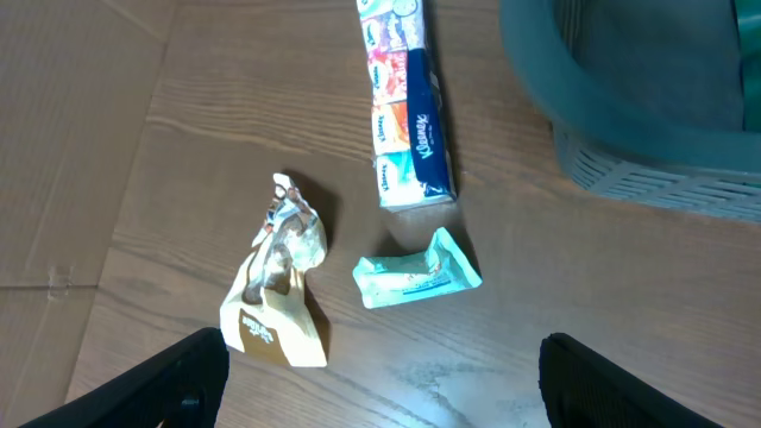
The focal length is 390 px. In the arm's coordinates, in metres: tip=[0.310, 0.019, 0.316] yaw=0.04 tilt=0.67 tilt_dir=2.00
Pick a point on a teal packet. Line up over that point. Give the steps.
Teal packet: pixel (429, 274)
Spot straight below the gripper: (469, 294)
Error right in the picture ~ -0.034 m
Error up in the picture ~ 0.020 m
Picture right, in the arm's axes = (cos(yaw), sin(yaw)) = (cos(0.04), sin(0.04)) = (0.999, 0.040)
Picture up, in the arm's axes = (-sin(yaw), cos(yaw)) = (-0.040, 0.999)
Move = error right * picture right + error up * picture up = -0.034 * (0.999, 0.040) + 0.020 * (-0.040, 0.999) = (-0.035, 0.019) m
New position = tip + move = (0.310, 0.019) + (-0.035, 0.019) = (0.275, 0.038) m
Length of the move = sqrt((-0.035)**2 + 0.019**2) = 0.040 m
Lined up before moving (within 0.02 m)? 0.040 >= 0.02, so no
